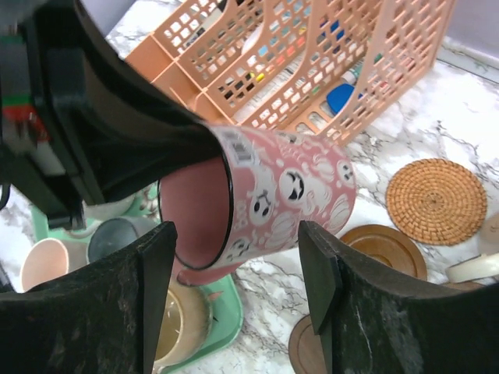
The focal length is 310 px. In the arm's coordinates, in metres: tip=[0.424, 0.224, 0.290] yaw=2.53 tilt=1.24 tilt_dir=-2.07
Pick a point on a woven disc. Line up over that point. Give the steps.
Woven disc: pixel (435, 198)
Going straight down, the gripper lands at: (237, 226)
Gap right in the picture ≈ 0.159 m
Gap up in the picture ≈ 0.076 m
Picture right, in the arm's axes = (cos(yaw), sin(yaw)) = (cos(2.53), sin(2.53)) = (-0.819, 0.574)
Picture up, in the arm's axes = (-sin(yaw), cos(yaw)) = (-0.574, -0.819)
Move = gap right × picture right + gap up × picture up = 0.159 × (-0.819, 0.574) + 0.076 × (-0.574, -0.819) = (-0.174, 0.029) m
Goal = tip + move = (0.424, 0.224) + (-0.174, 0.029) = (0.250, 0.253) m
Distance to move = √((-0.174)² + 0.029²) = 0.176 m
Lined up already (within 0.02 m)? 0.176 ≥ 0.02, so no
